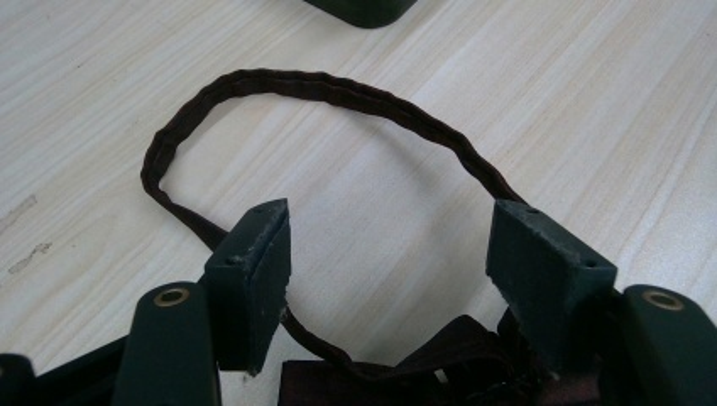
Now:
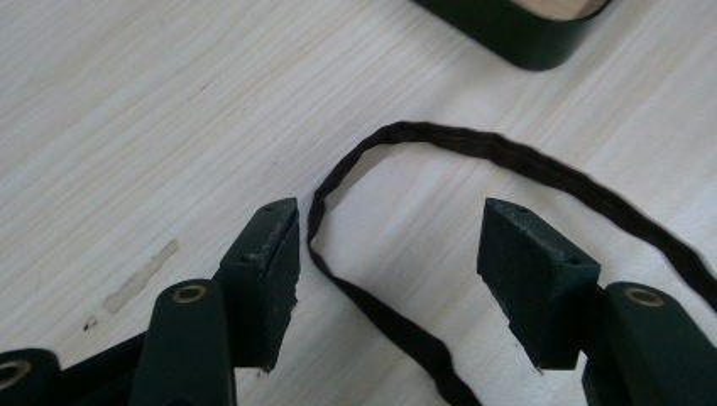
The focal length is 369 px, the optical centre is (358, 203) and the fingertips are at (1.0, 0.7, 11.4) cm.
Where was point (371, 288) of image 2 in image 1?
[210, 216]
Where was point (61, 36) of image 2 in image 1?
out of view
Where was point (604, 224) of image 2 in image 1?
[424, 143]
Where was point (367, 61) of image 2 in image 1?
[227, 33]
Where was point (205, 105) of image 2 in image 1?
[79, 80]
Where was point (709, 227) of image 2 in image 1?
[515, 138]
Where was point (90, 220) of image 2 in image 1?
out of view
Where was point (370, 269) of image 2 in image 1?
[212, 200]
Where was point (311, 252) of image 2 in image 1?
[159, 191]
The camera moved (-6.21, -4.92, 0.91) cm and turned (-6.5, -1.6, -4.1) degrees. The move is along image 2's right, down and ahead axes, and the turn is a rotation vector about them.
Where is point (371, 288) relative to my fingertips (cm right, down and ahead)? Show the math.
Same point in image 1: (210, 216)
Lens distortion: small
Corrected for the turn = (210, 216) rotated by (6.5, 1.6, 4.1) degrees = (222, 164)
Parallax in x = 222 - 371 = -149 px
Pixels from centre = 222 - 358 = -136 px
Depth = (focal length * move right - pixels from centre * move ahead) / parallax = (369 * (-6.21) - (-136) * 0.91) / (-149) = (-2291.49 - (-123.76)) / (-149) = -2167.73 / (-149) = 14.5 cm
Right of the camera = (x - centre x) * depth / focal length = (371 - 358) * 14.5 / 369 = 0.5 cm
Down from the camera = (y - centre y) * depth / focal length = (288 - 203) * 14.5 / 369 = 3.3 cm
From the fingertips = (right, down, depth) - fingertips = (0.5, 3.3, 14.5) - (1.0, 0.7, 11.4) = (-0.5, 2.6, 3.1) cm
Is that point where the fingertips would close? no
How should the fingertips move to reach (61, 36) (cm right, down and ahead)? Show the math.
Same point in image 1: out of view, so can't triangulate
Estimated depth ≈ 20.2 cm
Right of the camera ≈ -16.5 cm
Down from the camera ≈ -9.3 cm
From the fingertips = (right, down, depth) - fingertips = (-16.5, -9.3, 20.2) - (1.0, 0.7, 11.4) = (-17.5, -10.0, 8.8) cm
Is that point where the fingertips would close? no
